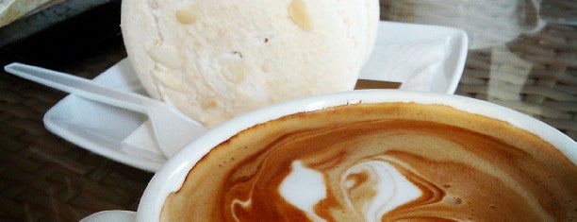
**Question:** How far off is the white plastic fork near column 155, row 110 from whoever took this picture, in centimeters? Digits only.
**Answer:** 34

